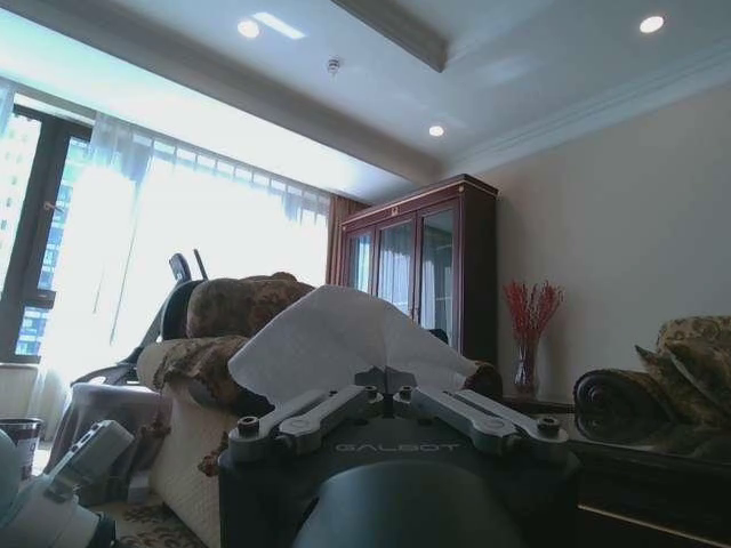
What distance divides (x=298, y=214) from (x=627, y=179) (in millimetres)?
2717

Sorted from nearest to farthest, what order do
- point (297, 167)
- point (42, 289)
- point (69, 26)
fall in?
point (69, 26)
point (42, 289)
point (297, 167)

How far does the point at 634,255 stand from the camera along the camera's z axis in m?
2.69

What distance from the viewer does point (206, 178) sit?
3769 millimetres

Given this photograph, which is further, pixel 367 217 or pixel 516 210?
pixel 367 217

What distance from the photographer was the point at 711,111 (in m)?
2.50

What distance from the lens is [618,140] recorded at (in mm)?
2885

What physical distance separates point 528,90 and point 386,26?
3.625 feet

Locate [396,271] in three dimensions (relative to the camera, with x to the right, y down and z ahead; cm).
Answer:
(31.5, -5.4, 381.2)

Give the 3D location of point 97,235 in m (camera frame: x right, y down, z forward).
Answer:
(-1.914, -0.305, 3.237)

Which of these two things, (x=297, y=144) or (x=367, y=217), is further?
(x=367, y=217)

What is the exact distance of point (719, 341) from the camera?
2038mm

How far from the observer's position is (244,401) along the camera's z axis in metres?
1.16

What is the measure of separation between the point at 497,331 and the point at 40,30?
3.42 metres

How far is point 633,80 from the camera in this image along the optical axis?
2.84m

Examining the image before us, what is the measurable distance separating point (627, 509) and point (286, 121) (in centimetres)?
313.5

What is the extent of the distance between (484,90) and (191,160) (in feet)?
7.80

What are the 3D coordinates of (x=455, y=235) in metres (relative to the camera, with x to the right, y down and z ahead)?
(0.705, -0.309, 3.310)

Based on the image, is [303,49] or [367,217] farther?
[367,217]

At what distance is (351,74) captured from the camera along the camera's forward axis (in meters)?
2.98

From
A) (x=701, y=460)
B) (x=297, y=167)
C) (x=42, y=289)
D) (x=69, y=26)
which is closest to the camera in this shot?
(x=701, y=460)

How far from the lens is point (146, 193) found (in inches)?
136.55

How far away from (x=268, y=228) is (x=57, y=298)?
172.6cm
